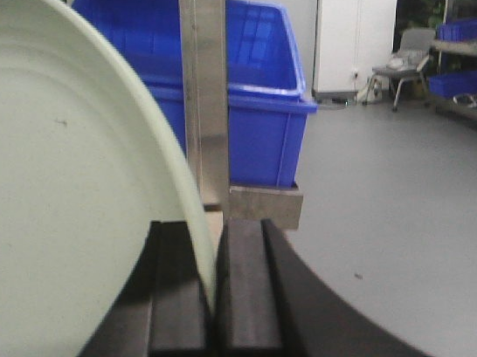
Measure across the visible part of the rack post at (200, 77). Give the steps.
Actual size ≈ 6.1 cm
Opposite edges: (183, 78), (226, 77)
Size in pixels = √((226 - 183)² + (78 - 77)²) = 43 px
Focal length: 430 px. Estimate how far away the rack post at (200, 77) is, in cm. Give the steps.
Depth = focal length · actual size / size in pixels = 430 · 6.1 / 43 = 61.0 cm
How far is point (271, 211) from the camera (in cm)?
71.6
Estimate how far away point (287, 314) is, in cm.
7.3
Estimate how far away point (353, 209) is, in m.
2.278
